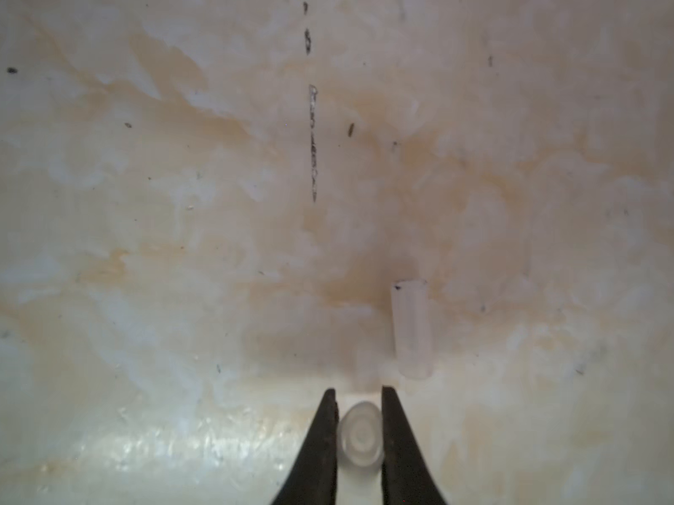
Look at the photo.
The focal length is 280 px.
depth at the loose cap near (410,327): 5 in
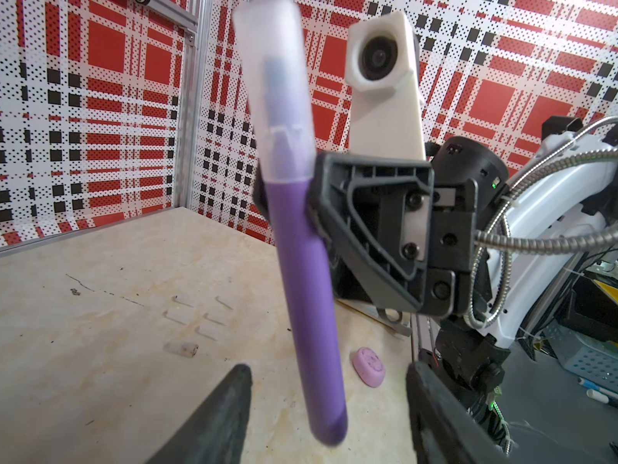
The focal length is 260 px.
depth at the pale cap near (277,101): 2 in
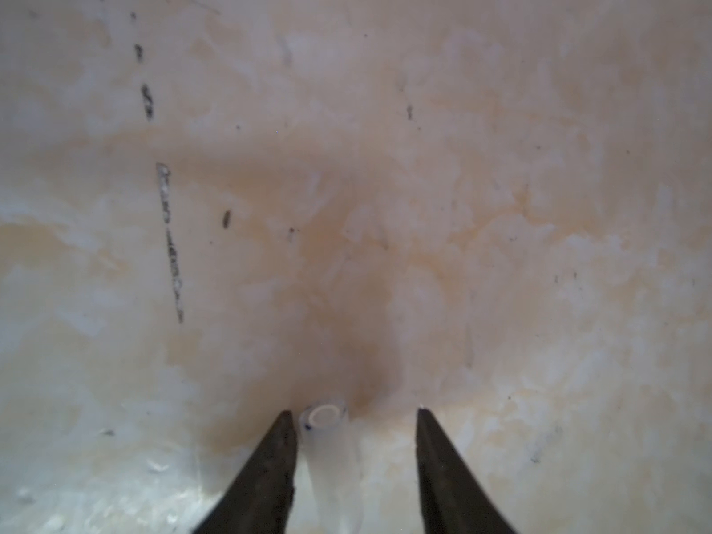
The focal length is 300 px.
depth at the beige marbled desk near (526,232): 5 in
